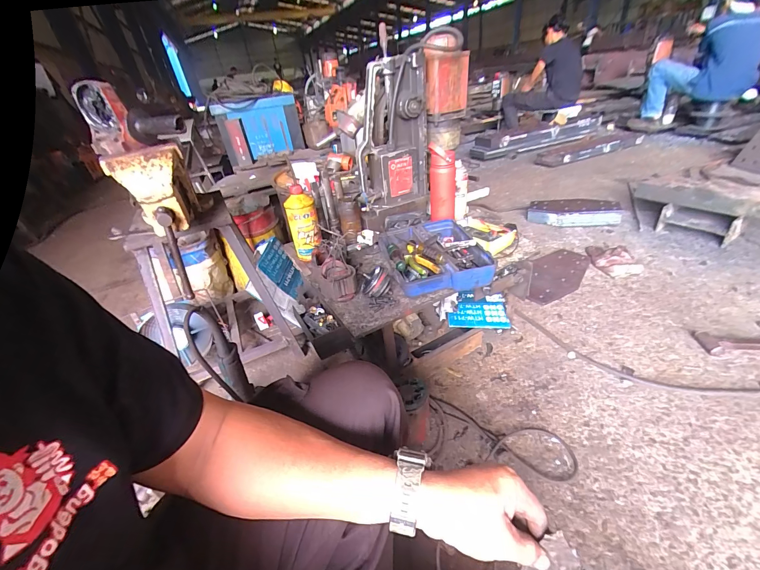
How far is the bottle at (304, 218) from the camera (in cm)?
94.1
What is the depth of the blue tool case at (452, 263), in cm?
87.4
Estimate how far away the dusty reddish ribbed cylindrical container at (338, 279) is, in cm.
82.9
